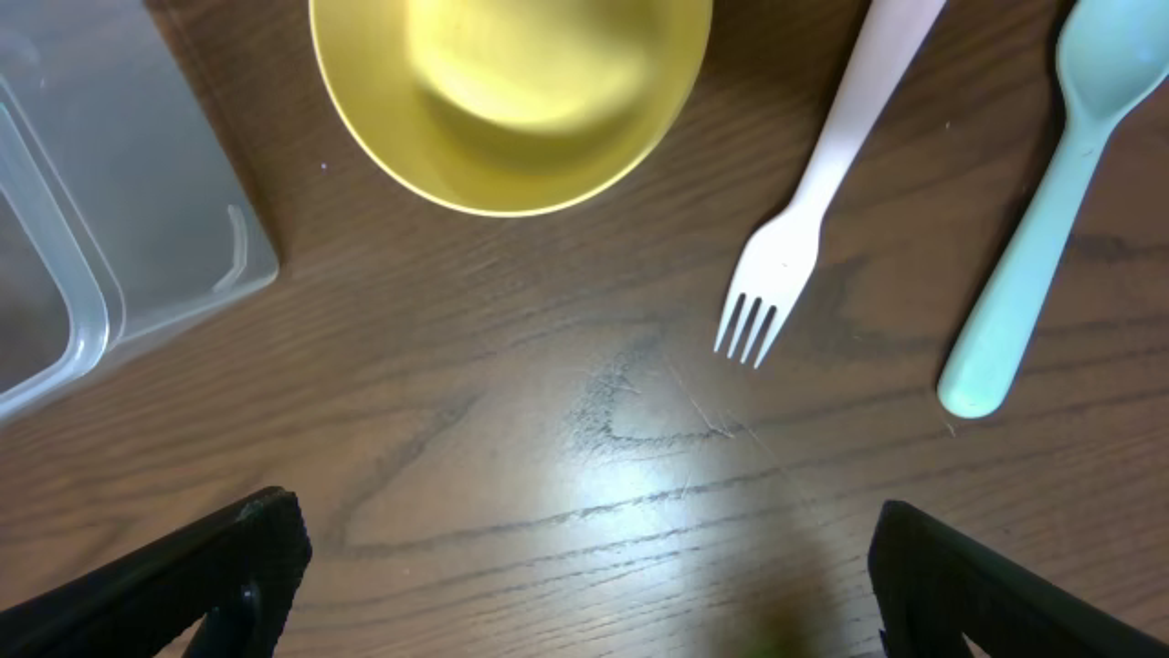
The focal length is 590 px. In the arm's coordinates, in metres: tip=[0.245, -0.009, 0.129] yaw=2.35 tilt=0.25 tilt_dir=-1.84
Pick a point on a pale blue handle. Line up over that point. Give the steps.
Pale blue handle: at (979, 371)
Where the gripper would land: (628, 340)
Error right in the picture ≈ 0.127 m
Error up in the picture ≈ -0.005 m
Picture right, in the arm's axes = (cos(yaw), sin(yaw)) = (cos(2.35), sin(2.35)) = (-0.703, 0.711)
Picture up, in the arm's axes = (-sin(yaw), cos(yaw)) = (-0.711, -0.703)
Move = error right × picture right + error up × picture up = 0.127 × (-0.703, 0.711) + (-0.005) × (-0.711, -0.703) = (-0.086, 0.094) m
Goal = tip + move = (0.245, -0.009) + (-0.086, 0.094) = (0.159, 0.085) m
Length of the move = √((-0.086)² + 0.094²) = 0.127 m
Lined up before the move (within 0.02 m)? 0.127 ≥ 0.02, so no
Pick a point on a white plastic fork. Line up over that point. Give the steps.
White plastic fork: at (777, 262)
Where the gripper would land: (628, 340)
Error right in the picture ≈ 0.054 m
Error up in the picture ≈ 0.032 m
Picture right, in the arm's axes = (cos(yaw), sin(yaw)) = (cos(2.35), sin(2.35)) = (-0.703, 0.711)
Picture up, in the arm's axes = (-sin(yaw), cos(yaw)) = (-0.711, -0.703)
Move = error right × picture right + error up × picture up = 0.054 × (-0.703, 0.711) + 0.032 × (-0.711, -0.703) = (-0.061, 0.016) m
Goal = tip + move = (0.245, -0.009) + (-0.061, 0.016) = (0.184, 0.007) m
Length of the move = √((-0.061)² + 0.016²) = 0.063 m
Lined up before the move (within 0.02 m)? 0.063 ≥ 0.02, so no
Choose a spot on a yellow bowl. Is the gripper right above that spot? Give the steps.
Yellow bowl: at (508, 99)
Where the gripper would land: (628, 340)
Error right in the picture ≈ -0.045 m
Error up in the picture ≈ 0.090 m
Picture right, in the arm's axes = (cos(yaw), sin(yaw)) = (cos(2.35), sin(2.35)) = (-0.703, 0.711)
Picture up, in the arm's axes = (-sin(yaw), cos(yaw)) = (-0.711, -0.703)
Move = error right × picture right + error up × picture up = -0.045 × (-0.703, 0.711) + 0.090 × (-0.711, -0.703) = (-0.032, -0.095) m
Goal = tip + move = (0.245, -0.009) + (-0.032, -0.095) = (0.213, -0.104) m
Length of the move = √((-0.032)² + (-0.095)²) = 0.100 m
Lined up (within 0.02 m)? 0.100 ≥ 0.02, so no
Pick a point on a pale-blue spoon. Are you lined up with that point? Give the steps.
Pale-blue spoon: at (1115, 39)
Where the gripper would land: (628, 340)
Error right in the picture ≈ 0.148 m
Error up in the picture ≈ 0.104 m
Picture right, in the arm's axes = (cos(yaw), sin(yaw)) = (cos(2.35), sin(2.35)) = (-0.703, 0.711)
Picture up, in the arm's axes = (-sin(yaw), cos(yaw)) = (-0.711, -0.703)
Move = error right × picture right + error up × picture up = 0.148 × (-0.703, 0.711) + 0.104 × (-0.711, -0.703) = (-0.178, 0.032) m
Goal = tip + move = (0.245, -0.009) + (-0.178, 0.032) = (0.067, 0.023) m
Length of the move = √((-0.178)² + 0.032²) = 0.181 m
Lined up (within 0.02 m)? 0.181 ≥ 0.02, so no
